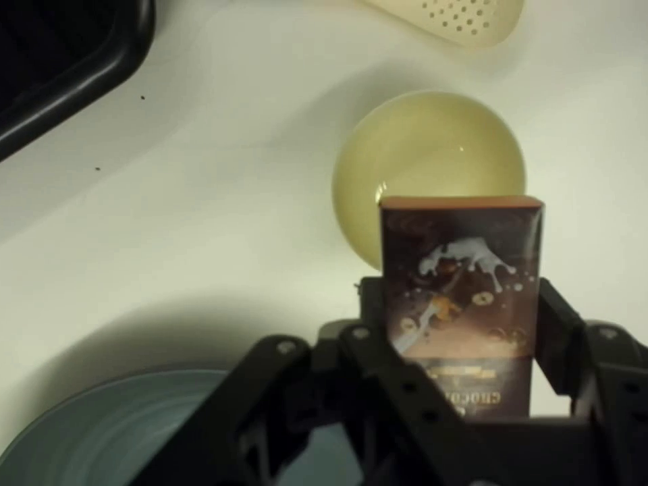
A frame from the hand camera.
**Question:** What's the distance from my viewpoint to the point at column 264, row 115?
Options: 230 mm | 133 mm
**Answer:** 230 mm

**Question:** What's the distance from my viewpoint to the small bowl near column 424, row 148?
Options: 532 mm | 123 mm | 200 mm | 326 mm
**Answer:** 200 mm

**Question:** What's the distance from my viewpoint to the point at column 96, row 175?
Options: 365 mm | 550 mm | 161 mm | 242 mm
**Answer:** 242 mm

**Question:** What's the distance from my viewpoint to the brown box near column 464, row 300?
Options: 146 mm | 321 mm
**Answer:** 146 mm

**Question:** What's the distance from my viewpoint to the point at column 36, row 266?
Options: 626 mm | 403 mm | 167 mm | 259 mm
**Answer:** 259 mm

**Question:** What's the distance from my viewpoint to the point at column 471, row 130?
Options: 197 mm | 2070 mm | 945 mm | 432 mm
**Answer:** 197 mm

